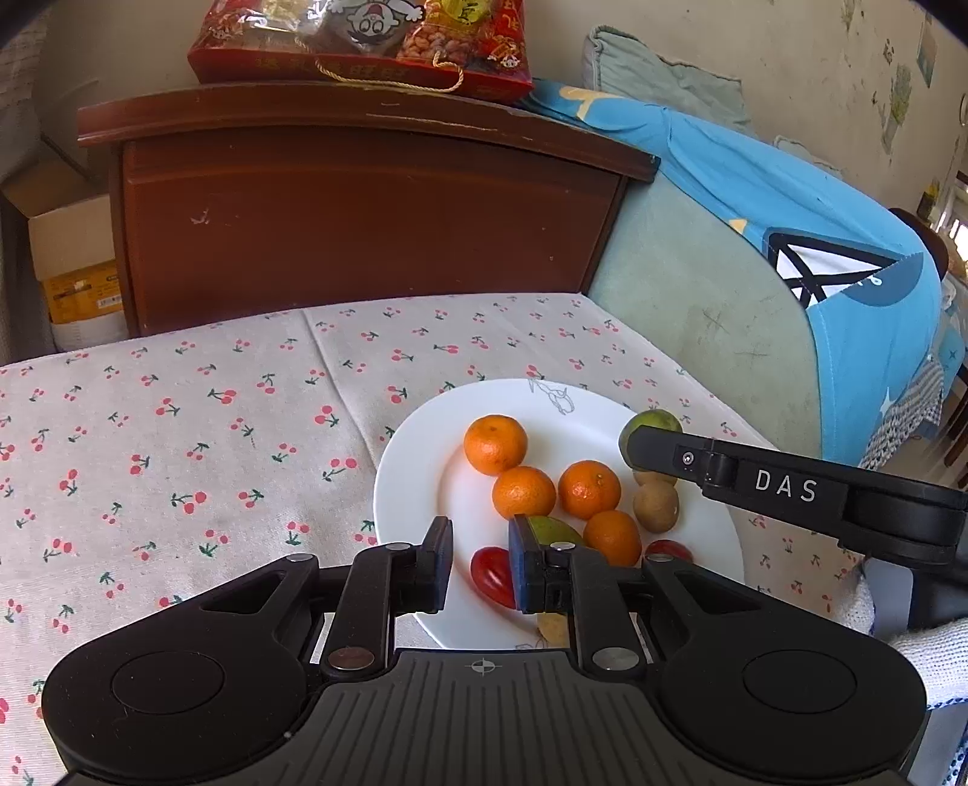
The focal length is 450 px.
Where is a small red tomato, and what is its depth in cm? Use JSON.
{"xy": [492, 563], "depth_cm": 17.8}
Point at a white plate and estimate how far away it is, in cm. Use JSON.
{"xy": [425, 476], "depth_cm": 21.9}
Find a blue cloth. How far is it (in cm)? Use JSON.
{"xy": [784, 203], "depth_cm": 26.9}
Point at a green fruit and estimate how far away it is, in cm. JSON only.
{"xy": [549, 530], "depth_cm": 18.9}
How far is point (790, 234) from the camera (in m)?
0.271
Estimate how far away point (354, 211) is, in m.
0.303
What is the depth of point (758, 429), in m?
0.330
